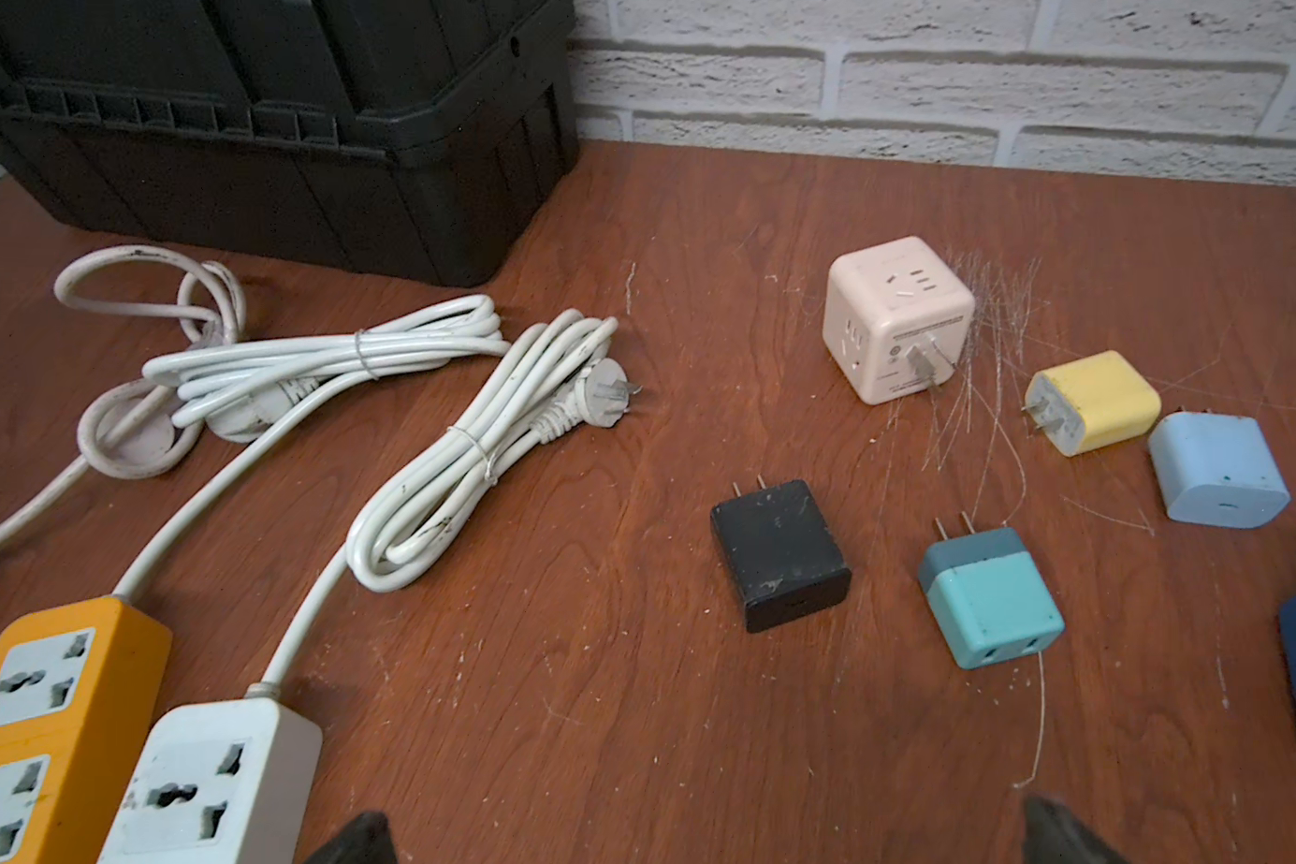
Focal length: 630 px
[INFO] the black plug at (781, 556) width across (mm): 47
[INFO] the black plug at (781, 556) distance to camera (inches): 10.4
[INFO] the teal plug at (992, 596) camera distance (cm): 25.6
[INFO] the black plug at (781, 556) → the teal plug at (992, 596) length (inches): 3.4
